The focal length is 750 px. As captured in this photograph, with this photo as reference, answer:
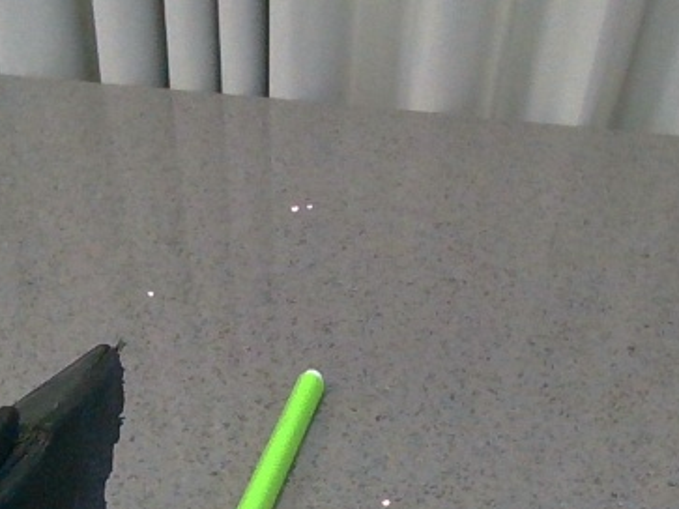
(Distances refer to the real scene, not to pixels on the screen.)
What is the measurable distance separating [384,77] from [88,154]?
0.279 metres

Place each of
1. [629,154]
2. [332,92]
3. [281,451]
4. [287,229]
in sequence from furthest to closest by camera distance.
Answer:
[332,92], [629,154], [287,229], [281,451]

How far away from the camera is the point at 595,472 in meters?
0.375

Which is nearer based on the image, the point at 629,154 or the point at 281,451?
the point at 281,451

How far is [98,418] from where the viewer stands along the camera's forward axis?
9.1cm

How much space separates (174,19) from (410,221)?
0.305m

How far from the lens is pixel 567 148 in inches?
26.06

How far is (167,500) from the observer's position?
356 mm

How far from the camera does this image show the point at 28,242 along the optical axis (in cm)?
52.0

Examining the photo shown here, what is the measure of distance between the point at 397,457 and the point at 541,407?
0.289ft

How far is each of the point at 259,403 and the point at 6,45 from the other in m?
0.494

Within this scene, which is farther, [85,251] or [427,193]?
[427,193]

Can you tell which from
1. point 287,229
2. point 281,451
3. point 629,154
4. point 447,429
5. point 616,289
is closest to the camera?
point 281,451

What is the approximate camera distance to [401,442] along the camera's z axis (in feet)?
1.269

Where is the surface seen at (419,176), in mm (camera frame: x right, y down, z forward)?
(66, -64, 611)

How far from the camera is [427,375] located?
426 mm

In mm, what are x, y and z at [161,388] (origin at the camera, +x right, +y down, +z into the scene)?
(-97, 72, 413)

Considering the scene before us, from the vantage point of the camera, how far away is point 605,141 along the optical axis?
2.227 feet

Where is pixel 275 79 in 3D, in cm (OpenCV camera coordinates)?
(-6.0, -16.6, 70.1)

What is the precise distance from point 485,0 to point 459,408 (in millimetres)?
403

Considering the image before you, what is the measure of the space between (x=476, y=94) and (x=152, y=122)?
0.306m

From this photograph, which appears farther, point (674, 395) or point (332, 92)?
point (332, 92)

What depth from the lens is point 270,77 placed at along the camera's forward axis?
0.702 m
